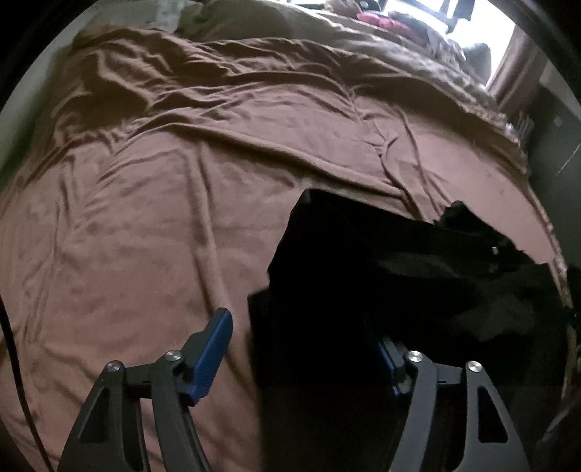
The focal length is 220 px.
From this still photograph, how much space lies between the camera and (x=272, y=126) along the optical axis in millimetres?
288

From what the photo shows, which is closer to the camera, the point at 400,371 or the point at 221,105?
the point at 400,371

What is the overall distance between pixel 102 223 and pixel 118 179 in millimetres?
69

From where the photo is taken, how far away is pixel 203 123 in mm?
268

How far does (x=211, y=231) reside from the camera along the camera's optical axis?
0.188 metres

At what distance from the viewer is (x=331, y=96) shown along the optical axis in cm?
37.4

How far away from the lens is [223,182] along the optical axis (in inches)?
8.67

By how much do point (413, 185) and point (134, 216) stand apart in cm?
34.4

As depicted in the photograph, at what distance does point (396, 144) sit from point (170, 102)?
40.5 cm

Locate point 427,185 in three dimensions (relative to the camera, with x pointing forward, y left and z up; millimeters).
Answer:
(276, -200, 97)

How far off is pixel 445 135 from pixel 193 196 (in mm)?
576

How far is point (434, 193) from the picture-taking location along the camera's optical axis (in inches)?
10.62

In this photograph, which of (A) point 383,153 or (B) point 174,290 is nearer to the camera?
(B) point 174,290

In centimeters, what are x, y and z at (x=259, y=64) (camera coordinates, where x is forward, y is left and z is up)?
(38.0, 7.5, 43.3)

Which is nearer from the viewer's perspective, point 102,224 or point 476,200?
point 102,224

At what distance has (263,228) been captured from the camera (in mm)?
201

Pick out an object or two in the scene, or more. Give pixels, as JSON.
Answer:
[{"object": "garment", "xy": [454, 275]}]

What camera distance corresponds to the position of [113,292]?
5.65 inches
